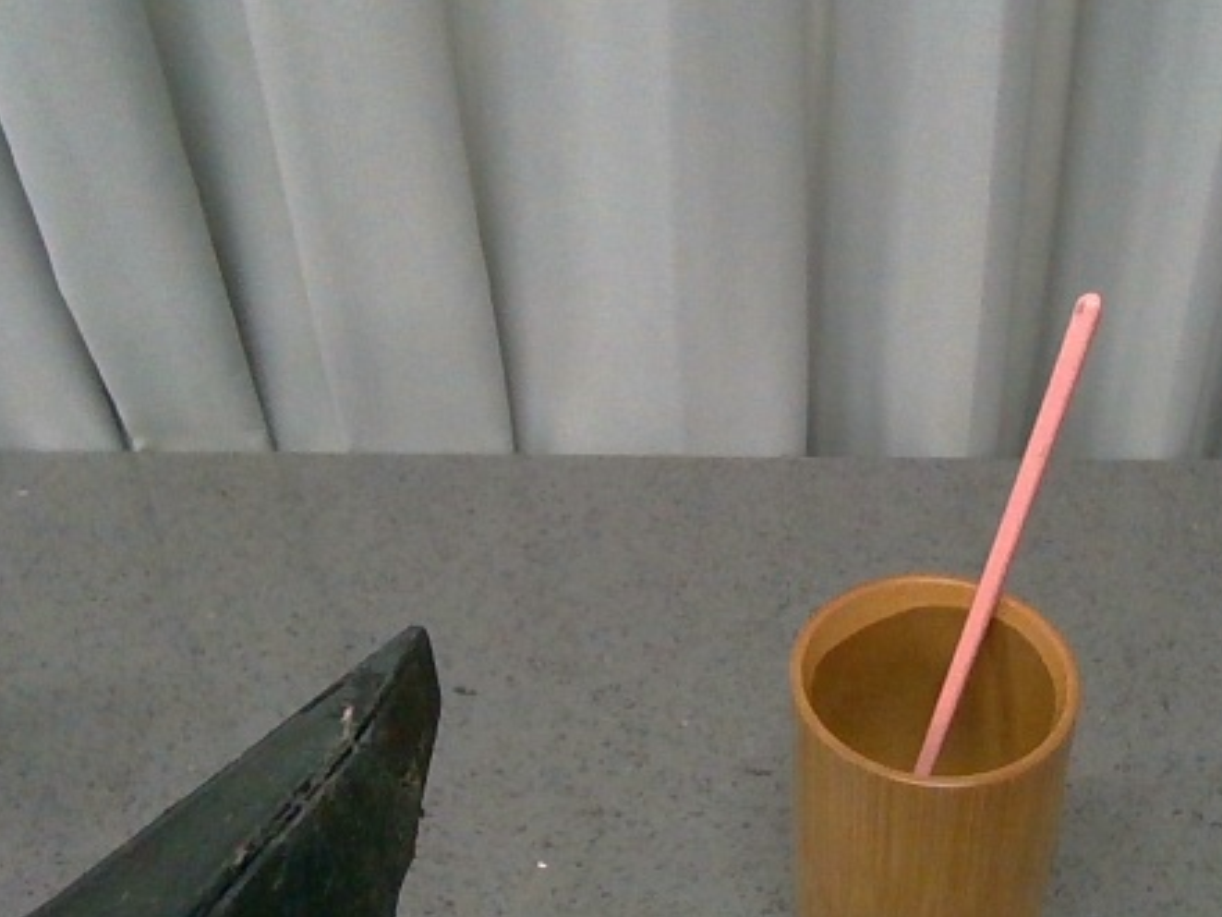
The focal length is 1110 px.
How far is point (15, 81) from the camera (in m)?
0.517
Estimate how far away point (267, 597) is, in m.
0.537
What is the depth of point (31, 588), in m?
0.543
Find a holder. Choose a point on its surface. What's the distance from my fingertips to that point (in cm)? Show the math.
Where the fingertips would meet: at (863, 657), depth ≈ 10.0 cm
Holder: at (935, 868), depth ≈ 29.4 cm
Ahead = object depth - fingertip depth = 29.4 - 10.0 = 19.4 cm
Right of the fingertips ≈ 3.4 cm
Down from the fingertips ≈ 10.0 cm
Straight-line distance = √(ahead² + right² + down²) = √(19.4² + 3.4² + 10.0²) = 22.1 cm
